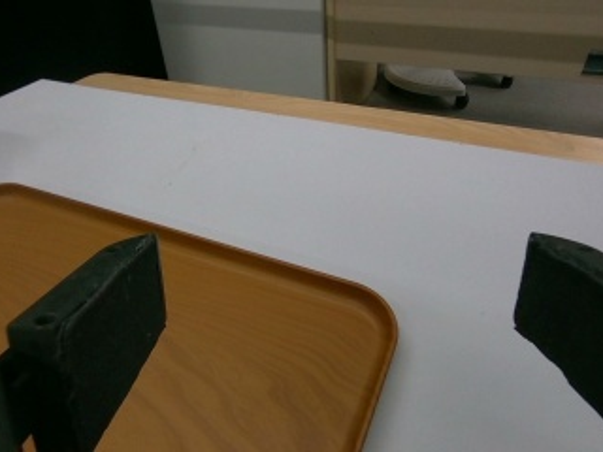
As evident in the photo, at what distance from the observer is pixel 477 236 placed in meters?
0.294

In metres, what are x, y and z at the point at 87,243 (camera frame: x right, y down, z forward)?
(-0.162, 0.014, 0.310)

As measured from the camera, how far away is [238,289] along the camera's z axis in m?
0.266

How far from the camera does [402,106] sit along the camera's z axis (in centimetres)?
172.0

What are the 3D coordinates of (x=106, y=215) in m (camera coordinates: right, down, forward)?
(-0.154, -0.008, 0.324)

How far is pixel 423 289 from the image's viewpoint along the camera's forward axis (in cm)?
25.9

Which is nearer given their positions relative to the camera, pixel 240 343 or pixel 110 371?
pixel 110 371

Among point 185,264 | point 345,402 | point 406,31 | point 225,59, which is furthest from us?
point 225,59

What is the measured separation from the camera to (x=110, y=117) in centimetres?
49.1

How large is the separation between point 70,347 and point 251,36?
154.4cm

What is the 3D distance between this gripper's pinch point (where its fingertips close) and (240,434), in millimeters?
129

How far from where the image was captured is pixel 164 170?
389mm

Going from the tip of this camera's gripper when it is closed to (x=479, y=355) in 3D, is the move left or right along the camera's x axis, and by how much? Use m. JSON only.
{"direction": "right", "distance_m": 0.087}

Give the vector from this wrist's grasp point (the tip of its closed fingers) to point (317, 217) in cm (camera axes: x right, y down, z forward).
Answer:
(0.3, -1.3, 20.8)

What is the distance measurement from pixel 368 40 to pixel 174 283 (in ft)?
4.071

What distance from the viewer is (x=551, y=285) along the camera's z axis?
0.086 meters

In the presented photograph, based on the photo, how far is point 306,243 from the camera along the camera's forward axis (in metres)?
0.298

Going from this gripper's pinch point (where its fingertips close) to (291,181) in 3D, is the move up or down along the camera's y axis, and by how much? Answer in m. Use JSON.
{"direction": "up", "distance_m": 0.045}

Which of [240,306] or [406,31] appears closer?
[240,306]

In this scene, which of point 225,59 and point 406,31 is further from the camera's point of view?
point 225,59

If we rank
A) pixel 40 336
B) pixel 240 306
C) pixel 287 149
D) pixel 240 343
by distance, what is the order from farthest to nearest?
pixel 287 149
pixel 240 306
pixel 240 343
pixel 40 336

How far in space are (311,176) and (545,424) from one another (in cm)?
24.7

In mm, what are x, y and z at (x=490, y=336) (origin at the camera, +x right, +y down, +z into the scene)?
(106, 62, 229)

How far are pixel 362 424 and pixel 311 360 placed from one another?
0.046m

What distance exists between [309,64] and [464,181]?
3.961 ft

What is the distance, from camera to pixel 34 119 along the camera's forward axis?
0.501 m

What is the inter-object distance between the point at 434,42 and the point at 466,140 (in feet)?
3.109
